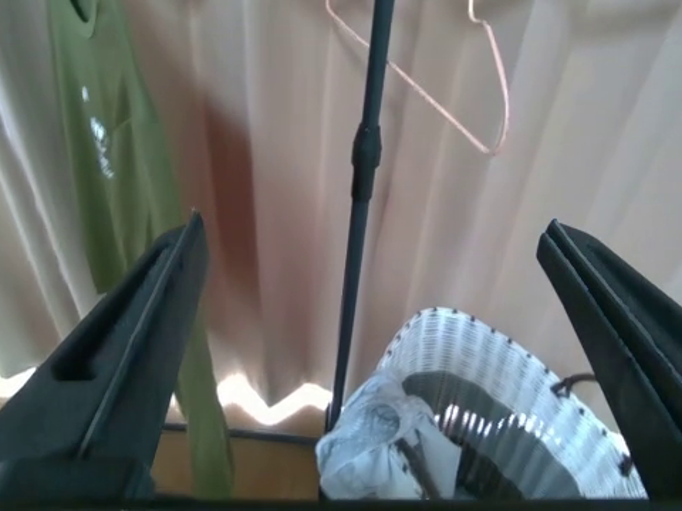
Q1. Estimate the camera's range to the point at x=361, y=171. I need it in inches. Tell me briefly.
A1. Its depth is about 20.1 in.

Q2. Estimate the camera's range to the point at x=388, y=409. I need it in inches. Tell me briefly.
A2. Its depth is about 20.7 in.

Q3. Estimate the camera's range to the point at x=669, y=105. I need it in inches. Tell me briefly.
A3. Its depth is about 24.2 in.

Q4. Estimate the camera's range to the point at x=372, y=134. I need it in inches. Tell me briefly.
A4. Its depth is about 19.2 in.

Q5. Estimate the camera's range to the point at x=493, y=396. I need it in inches. Tell me briefly.
A5. Its depth is about 31.7 in.

Q6. Estimate the camera's range to the point at x=255, y=446. I need it in inches. Tell me briefly.
A6. Its depth is about 39.9 in.

